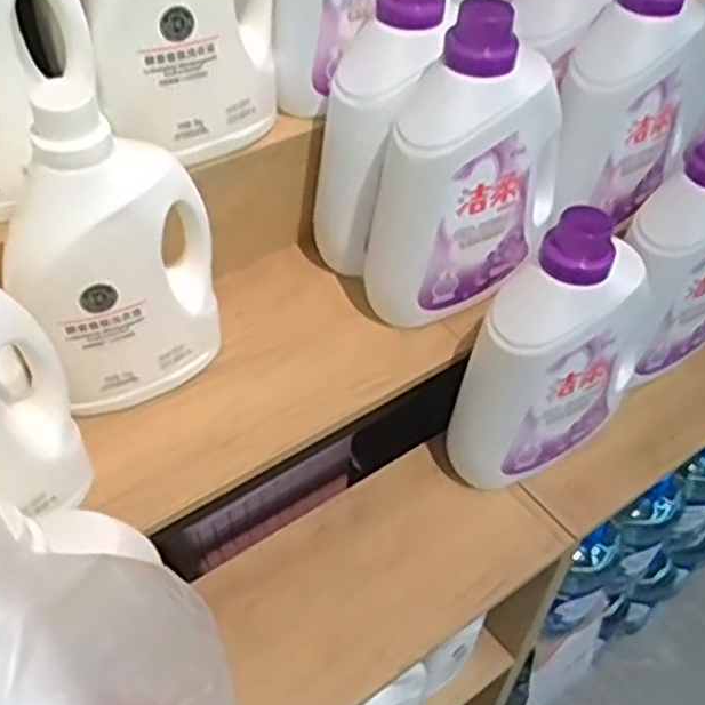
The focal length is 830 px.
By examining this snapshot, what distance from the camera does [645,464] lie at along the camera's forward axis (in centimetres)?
98.3

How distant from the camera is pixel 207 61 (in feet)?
2.656

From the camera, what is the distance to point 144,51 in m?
0.783

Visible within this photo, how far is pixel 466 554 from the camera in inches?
35.60

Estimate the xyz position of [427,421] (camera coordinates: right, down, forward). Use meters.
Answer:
(0.084, 0.076, 0.925)

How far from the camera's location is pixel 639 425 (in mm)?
986

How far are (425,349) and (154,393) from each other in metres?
0.288

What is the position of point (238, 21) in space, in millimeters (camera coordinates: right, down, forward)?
(-111, -323, 828)

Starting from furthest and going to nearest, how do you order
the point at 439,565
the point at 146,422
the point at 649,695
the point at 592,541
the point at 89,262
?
1. the point at 649,695
2. the point at 592,541
3. the point at 439,565
4. the point at 146,422
5. the point at 89,262

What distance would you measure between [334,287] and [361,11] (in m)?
0.297

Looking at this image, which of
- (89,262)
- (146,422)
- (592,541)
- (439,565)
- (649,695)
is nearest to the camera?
(89,262)

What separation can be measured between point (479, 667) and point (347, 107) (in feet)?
2.423

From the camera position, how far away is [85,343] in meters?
0.760

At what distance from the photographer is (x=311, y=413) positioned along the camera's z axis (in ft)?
2.735

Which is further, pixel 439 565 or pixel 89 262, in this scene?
pixel 439 565

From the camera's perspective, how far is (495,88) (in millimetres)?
747

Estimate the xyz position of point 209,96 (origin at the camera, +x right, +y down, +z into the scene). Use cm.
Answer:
(-14.2, -25.4, 84.1)

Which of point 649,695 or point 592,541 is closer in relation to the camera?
point 592,541

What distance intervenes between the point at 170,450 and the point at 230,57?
1.268 ft

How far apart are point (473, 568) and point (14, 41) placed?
67.3 centimetres

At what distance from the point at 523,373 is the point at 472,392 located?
0.077 meters

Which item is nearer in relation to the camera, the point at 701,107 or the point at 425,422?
the point at 425,422

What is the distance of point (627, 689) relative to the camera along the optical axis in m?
1.492
